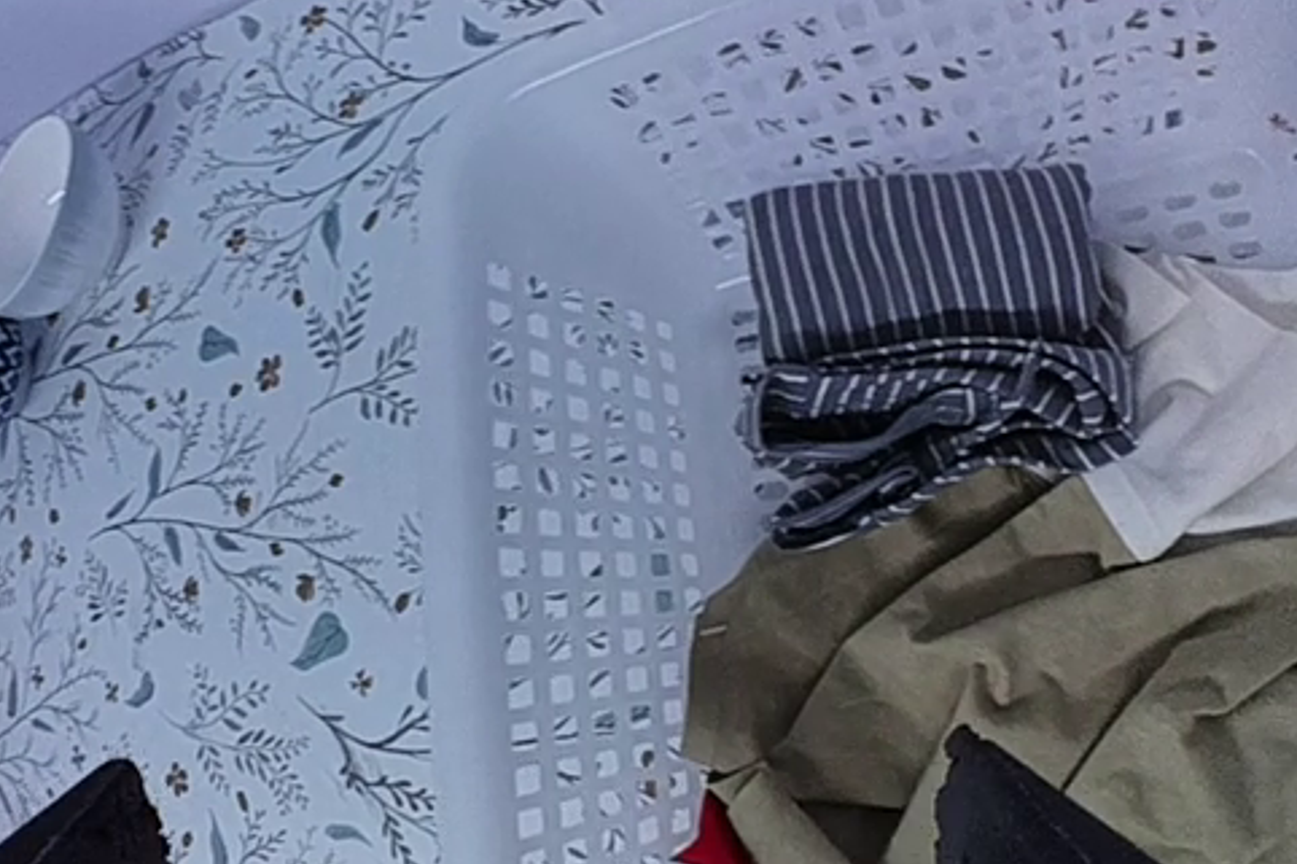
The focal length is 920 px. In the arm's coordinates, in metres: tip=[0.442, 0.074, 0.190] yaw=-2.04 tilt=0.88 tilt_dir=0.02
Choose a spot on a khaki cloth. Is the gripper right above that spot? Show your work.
Khaki cloth: pixel (1153, 687)
Spot straight below the gripper: (834, 697)
Offset right in the picture ≈ 0.081 m
Offset up in the picture ≈ -0.005 m
Picture right, in the arm's axes = (cos(yaw), sin(yaw)) = (cos(-2.04), sin(-2.04)) = (-0.452, -0.892)
Picture up, in the arm's axes = (-sin(yaw), cos(yaw)) = (0.892, -0.452)
Move = offset right × picture right + offset up × picture up = 0.081 × (-0.452, -0.892) + (-0.005) × (0.892, -0.452) = (-0.041, -0.070) m
Goal = tip + move = (0.442, 0.074) + (-0.041, -0.070) = (0.401, 0.004) m
Length of the move = √((-0.041)² + (-0.070)²) = 0.081 m
Lined up (within 0.02 m)? 0.081 ≥ 0.02, so no
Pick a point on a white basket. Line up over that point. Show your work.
White basket: pixel (1139, 4)
Spot straight below the gripper: (834, 697)
Offset right in the picture ≈ 0.107 m
Offset up in the picture ≈ 0.153 m
Picture right, in the arm's axes = (cos(yaw), sin(yaw)) = (cos(-2.04), sin(-2.04)) = (-0.452, -0.892)
Picture up, in the arm's axes = (-sin(yaw), cos(yaw)) = (0.892, -0.452)
Move = offset right × picture right + offset up × picture up = 0.107 × (-0.452, -0.892) + 0.153 × (0.892, -0.452) = (0.088, -0.165) m
Goal = tip + move = (0.442, 0.074) + (0.088, -0.165) = (0.530, -0.091) m
Length of the move = √(0.088² + (-0.165)²) = 0.187 m
Already lined up (within 0.02 m)? 0.187 ≥ 0.02, so no
